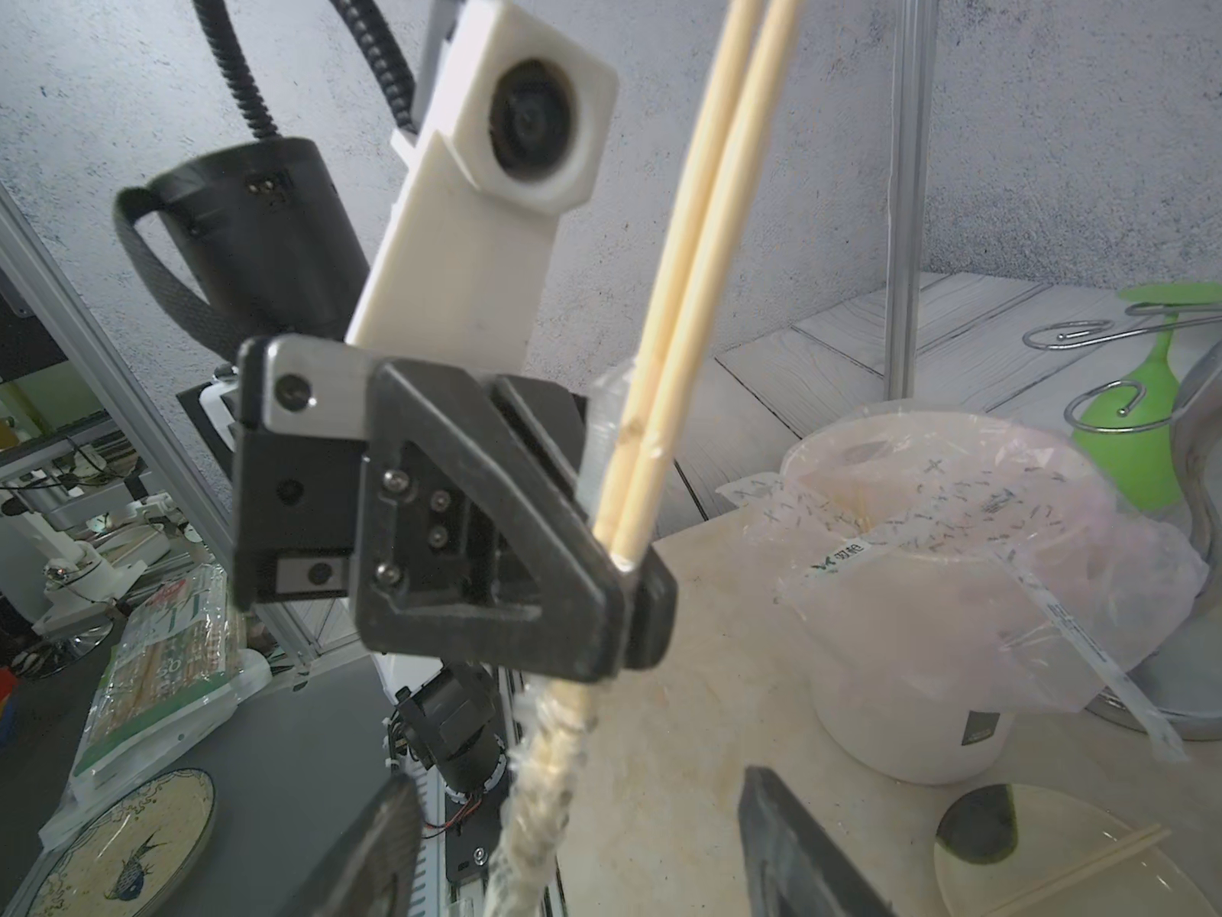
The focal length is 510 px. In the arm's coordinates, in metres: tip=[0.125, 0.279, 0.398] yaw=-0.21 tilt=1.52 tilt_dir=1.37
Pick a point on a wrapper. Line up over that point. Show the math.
Wrapper: pixel (551, 763)
Spot straight below the gripper: (587, 781)
Gap right in the image ≈ -0.005 m
Gap up in the image ≈ 0.001 m
Image right, in the arm's axes = (cos(yaw), sin(yaw)) = (cos(-0.21), sin(-0.21)) = (0.978, -0.208)
Image up, in the arm's axes = (-sin(yaw), cos(yaw)) = (0.208, 0.978)
Move = gap right × image right + gap up × image up = -0.005 × (0.978, -0.208) + 0.001 × (0.208, 0.978) = (-0.005, 0.002) m
New position = tip + move = (0.125, 0.279) + (-0.005, 0.002) = (0.120, 0.281) m
Distance to move = √((-0.005)² + 0.002²) = 0.005 m
Lined up before the move (within 0.02 m)? 0.005 < 0.02, so yes
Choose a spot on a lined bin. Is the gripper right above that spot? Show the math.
Lined bin: pixel (892, 739)
Spot straight below the gripper: (587, 781)
Gap right in the image ≈ 0.173 m
Gap up in the image ≈ 0.211 m
Image right, in the arm's axes = (cos(yaw), sin(yaw)) = (cos(-0.21), sin(-0.21)) = (0.978, -0.208)
Image up, in the arm's axes = (-sin(yaw), cos(yaw)) = (0.208, 0.978)
Move = gap right × image right + gap up × image up = 0.173 × (0.978, -0.208) + 0.211 × (0.208, 0.978) = (0.213, 0.170) m
New position = tip + move = (0.125, 0.279) + (0.213, 0.170) = (0.338, 0.449) m
Distance to move = √(0.213² + 0.170²) = 0.273 m
Lined up (within 0.02 m)? 0.273 ≥ 0.02, so no
